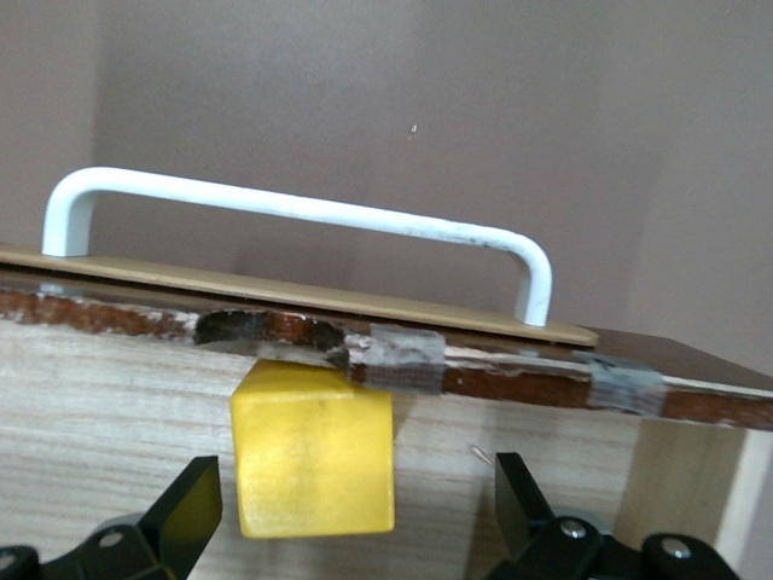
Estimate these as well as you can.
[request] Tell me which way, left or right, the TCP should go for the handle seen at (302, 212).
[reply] Left.
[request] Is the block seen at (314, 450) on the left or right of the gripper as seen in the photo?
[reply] Left.
